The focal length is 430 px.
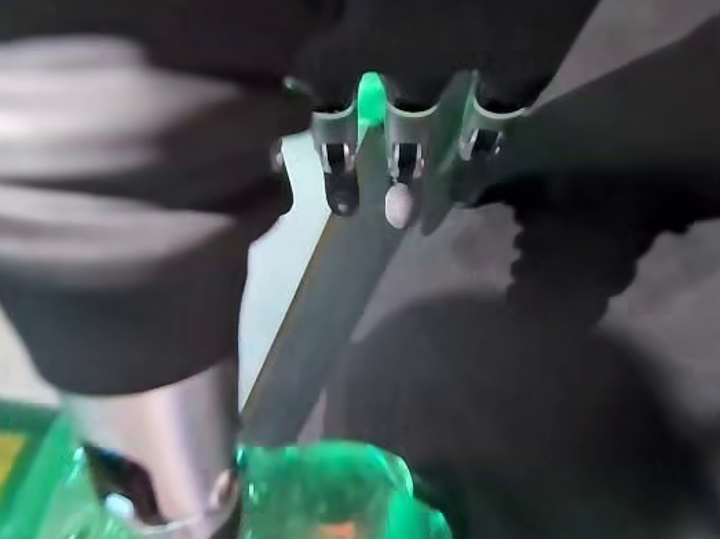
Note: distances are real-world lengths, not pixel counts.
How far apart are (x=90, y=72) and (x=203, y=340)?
3.5cm

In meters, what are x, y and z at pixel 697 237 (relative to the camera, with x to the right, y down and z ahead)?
(0.089, -0.008, 0.120)

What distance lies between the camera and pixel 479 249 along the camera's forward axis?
0.19m

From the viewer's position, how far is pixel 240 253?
0.202 ft

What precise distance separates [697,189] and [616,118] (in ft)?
0.14

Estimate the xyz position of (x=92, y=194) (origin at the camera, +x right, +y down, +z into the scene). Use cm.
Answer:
(-3.0, -0.8, 4.9)

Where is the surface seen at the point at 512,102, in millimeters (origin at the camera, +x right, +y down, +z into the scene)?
(36, -39, 110)

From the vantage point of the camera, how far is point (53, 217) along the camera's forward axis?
0.160 feet

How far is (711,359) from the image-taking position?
106 mm

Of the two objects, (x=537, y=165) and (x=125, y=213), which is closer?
(x=125, y=213)

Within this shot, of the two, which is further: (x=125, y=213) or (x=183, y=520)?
(x=183, y=520)

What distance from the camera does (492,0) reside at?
69mm

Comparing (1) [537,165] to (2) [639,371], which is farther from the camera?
(1) [537,165]

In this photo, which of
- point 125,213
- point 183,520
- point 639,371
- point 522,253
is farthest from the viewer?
point 522,253

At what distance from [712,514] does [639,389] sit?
31 millimetres

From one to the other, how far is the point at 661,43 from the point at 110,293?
0.18 m

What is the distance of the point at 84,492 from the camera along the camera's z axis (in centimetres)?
9.5

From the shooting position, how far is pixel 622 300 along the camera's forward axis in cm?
12.8

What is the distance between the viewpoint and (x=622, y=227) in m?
0.14

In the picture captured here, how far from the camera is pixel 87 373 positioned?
2.31 inches

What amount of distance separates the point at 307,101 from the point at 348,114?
0.08 metres

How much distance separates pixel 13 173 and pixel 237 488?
2.47 inches

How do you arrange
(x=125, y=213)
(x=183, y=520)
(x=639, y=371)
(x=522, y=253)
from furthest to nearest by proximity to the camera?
(x=522, y=253) > (x=639, y=371) > (x=183, y=520) > (x=125, y=213)
